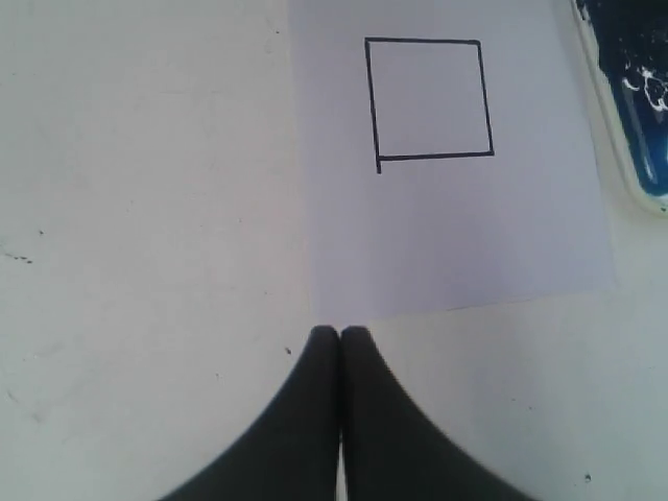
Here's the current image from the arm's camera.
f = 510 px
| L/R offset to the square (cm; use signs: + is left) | -6.1 |
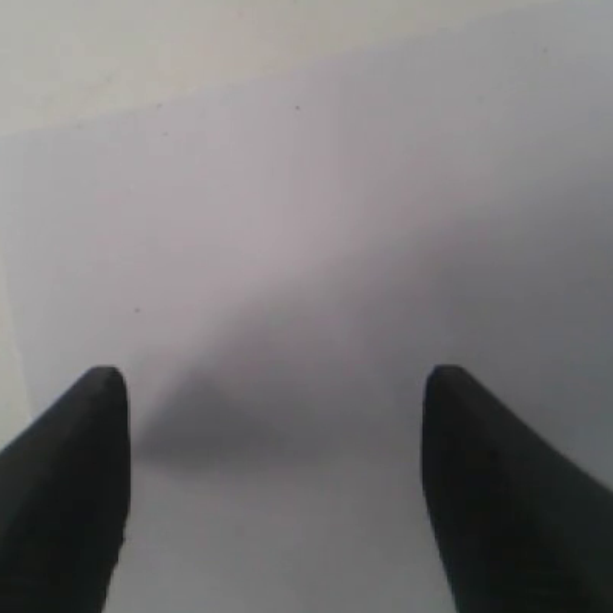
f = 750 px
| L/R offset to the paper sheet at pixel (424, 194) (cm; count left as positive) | -2.8 |
